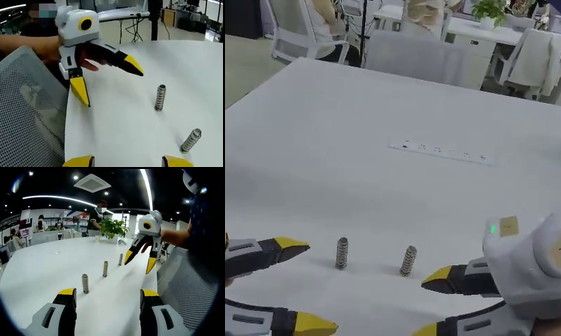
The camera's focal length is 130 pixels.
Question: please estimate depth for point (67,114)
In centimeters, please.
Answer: about 26.3 cm

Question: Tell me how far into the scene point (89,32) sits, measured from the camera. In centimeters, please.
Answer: about 21.6 cm

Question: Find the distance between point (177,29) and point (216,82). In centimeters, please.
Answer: about 440.9 cm

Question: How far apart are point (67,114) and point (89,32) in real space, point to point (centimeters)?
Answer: about 18.0 cm

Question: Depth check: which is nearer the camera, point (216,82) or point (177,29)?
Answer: point (216,82)

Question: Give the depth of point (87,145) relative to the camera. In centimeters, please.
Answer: about 19.4 cm

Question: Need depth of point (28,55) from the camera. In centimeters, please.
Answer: about 23.4 cm

